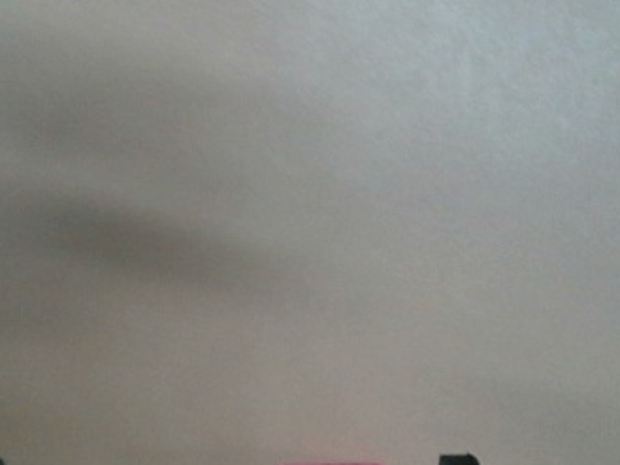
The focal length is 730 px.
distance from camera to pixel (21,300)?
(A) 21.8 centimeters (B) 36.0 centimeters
B
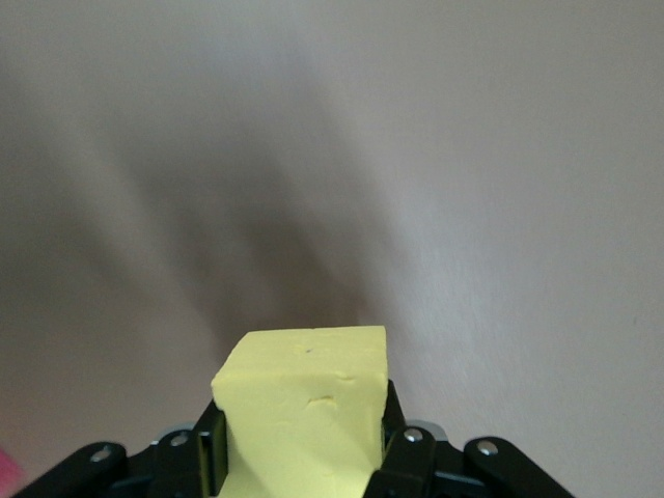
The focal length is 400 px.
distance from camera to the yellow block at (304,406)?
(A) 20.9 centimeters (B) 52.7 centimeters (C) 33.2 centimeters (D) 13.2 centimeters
D
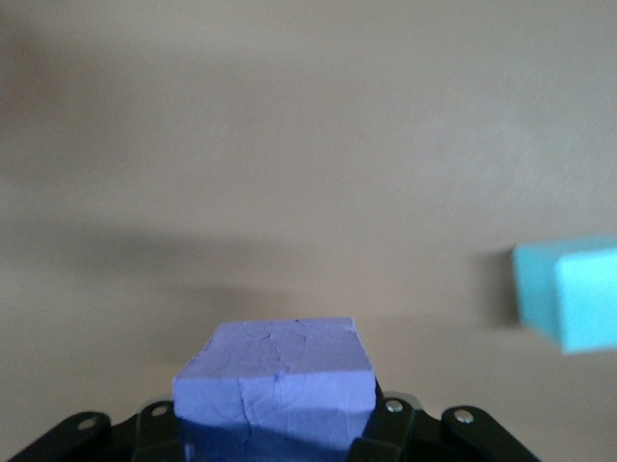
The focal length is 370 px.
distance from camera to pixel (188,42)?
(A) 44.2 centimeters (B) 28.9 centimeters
B
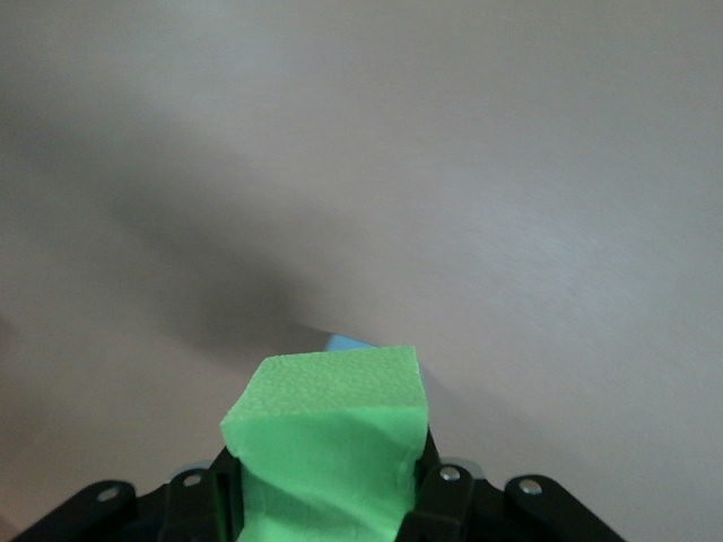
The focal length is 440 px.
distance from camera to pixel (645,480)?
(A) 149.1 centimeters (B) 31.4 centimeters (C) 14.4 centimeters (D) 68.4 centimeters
B
